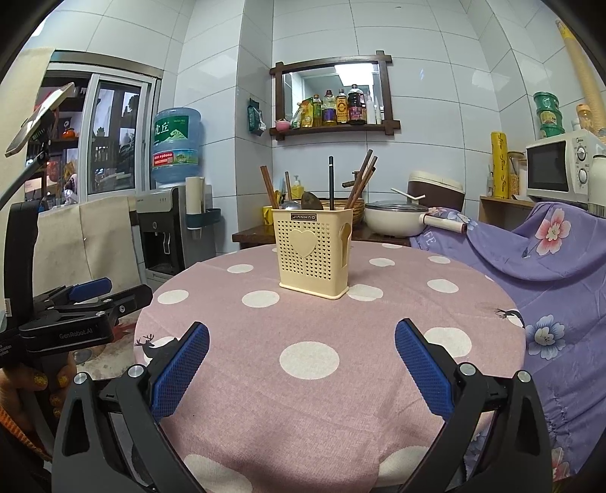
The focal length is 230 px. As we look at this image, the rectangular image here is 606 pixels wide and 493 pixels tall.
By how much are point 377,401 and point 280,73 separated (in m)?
1.683

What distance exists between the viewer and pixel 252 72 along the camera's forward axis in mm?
1028

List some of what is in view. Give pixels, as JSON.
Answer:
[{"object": "white microwave", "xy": [557, 171]}]

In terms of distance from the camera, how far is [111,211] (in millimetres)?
849

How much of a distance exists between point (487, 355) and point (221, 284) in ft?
1.644

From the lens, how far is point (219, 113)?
100.3 centimetres

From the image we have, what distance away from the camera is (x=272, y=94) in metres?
1.270

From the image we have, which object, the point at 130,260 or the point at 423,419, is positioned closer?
the point at 423,419

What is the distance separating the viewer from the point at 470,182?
1.046 meters

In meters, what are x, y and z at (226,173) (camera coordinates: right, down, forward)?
(-0.386, -0.412, 1.083)

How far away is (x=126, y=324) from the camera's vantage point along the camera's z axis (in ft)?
1.565

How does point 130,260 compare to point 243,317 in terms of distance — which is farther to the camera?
point 130,260

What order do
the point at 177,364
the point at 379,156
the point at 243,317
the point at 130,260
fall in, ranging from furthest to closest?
1. the point at 379,156
2. the point at 130,260
3. the point at 243,317
4. the point at 177,364

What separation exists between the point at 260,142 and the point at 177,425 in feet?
4.502

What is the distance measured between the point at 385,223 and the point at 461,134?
83.7cm

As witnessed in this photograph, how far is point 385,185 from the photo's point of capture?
1.231 meters

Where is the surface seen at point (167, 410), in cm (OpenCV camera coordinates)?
(-5.0, 5.7, 6.1)

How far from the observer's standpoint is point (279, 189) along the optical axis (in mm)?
1382
